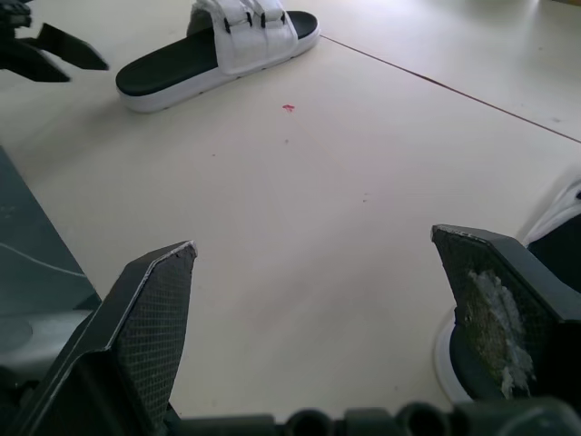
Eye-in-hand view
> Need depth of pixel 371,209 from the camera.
The camera is 10.2 inches from pixel 371,209.
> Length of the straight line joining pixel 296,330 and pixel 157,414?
Roughly 5.7 inches.
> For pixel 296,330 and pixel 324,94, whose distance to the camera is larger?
Pixel 324,94.
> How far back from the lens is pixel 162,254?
It's about 3.4 inches away.
